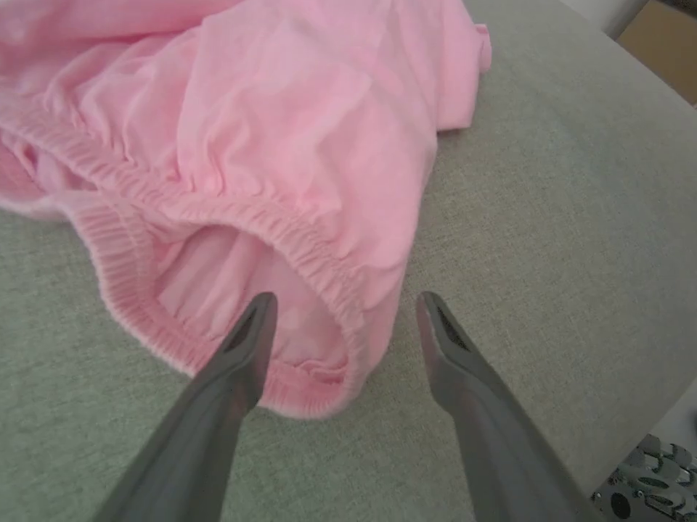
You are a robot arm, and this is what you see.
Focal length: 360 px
**Question:** Point (584, 148) closer than point (266, 460)?
**Answer:** no

**Question:** Point (539, 67) closer than point (584, 211)?
**Answer:** no

**Question:** Point (224, 372) closer than point (171, 297)?
**Answer:** yes

**Question:** Check whether the distance from the camera to point (467, 108) is below 40 cm.
**Answer:** yes

**Question:** Taking depth into account, what's the distance between point (539, 67) and point (171, 297) (centimeters)?
**Answer:** Somewhere around 33.6 cm.

**Question:** how far apart point (584, 211) and point (224, 372)
I need it in centimeters.
**Answer:** They're about 23.6 cm apart.

**Question:** I want to know how far point (584, 148) is from point (266, 460). I need it in centimeters.
**Answer:** My estimate is 28.2 cm.

